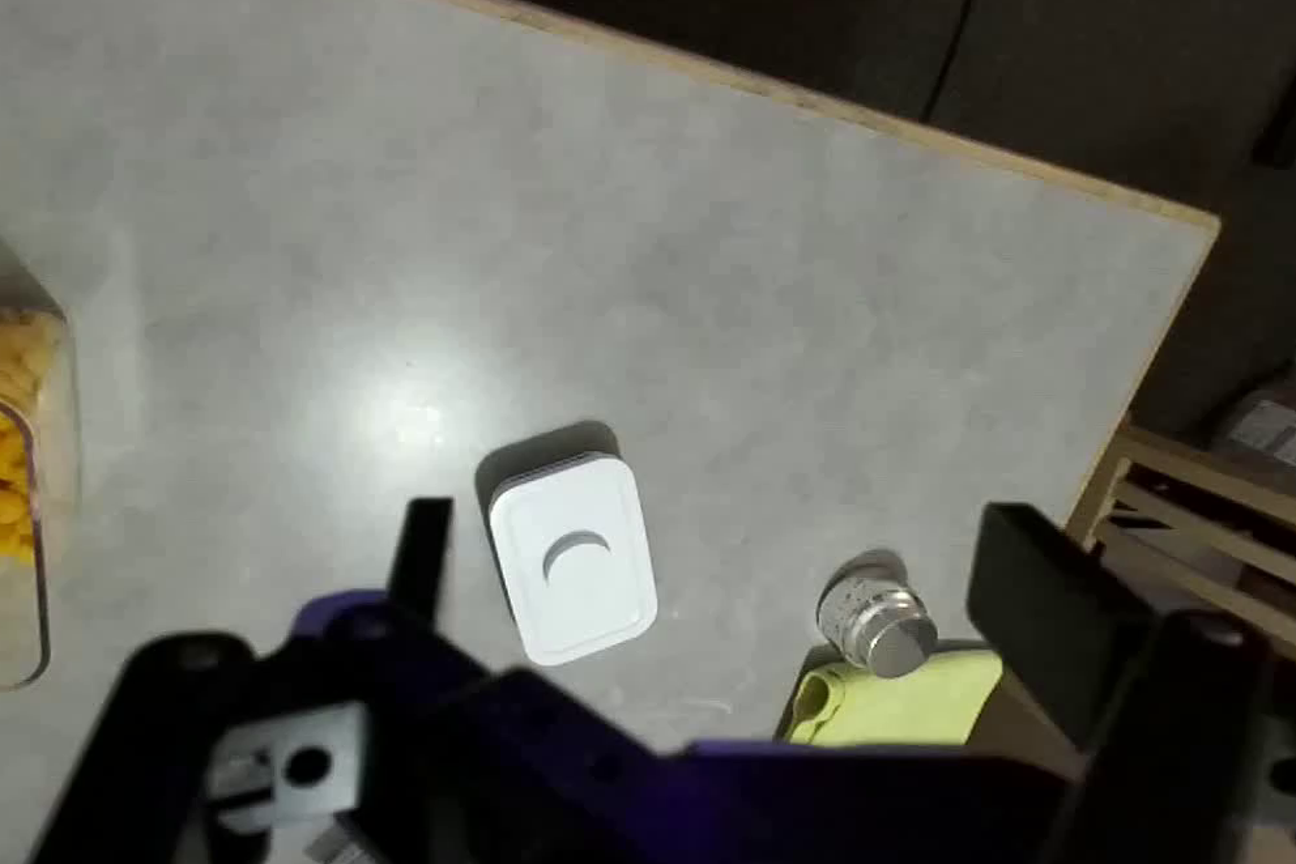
(1) More than 20 cm wide: is that true of the white lid? Return JSON.
Solution: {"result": false}
